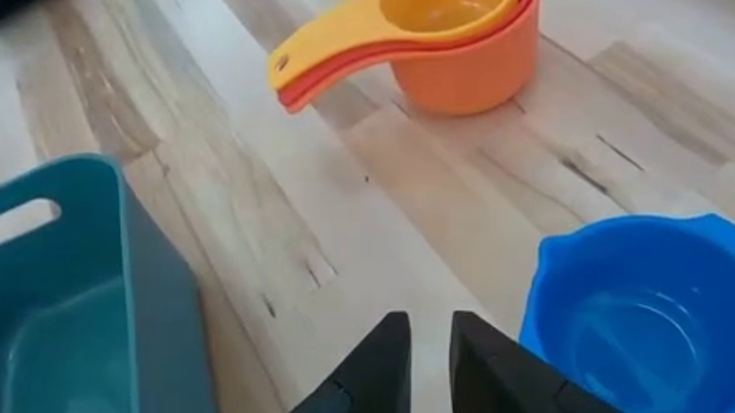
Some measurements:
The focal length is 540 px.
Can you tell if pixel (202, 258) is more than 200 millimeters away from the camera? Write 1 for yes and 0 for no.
1

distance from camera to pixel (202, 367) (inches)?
9.5 inches

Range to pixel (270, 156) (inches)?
12.8 inches

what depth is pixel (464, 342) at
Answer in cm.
8.8 centimeters

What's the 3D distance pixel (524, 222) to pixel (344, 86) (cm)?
14.8 centimeters

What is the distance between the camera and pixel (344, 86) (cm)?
34.0 centimeters

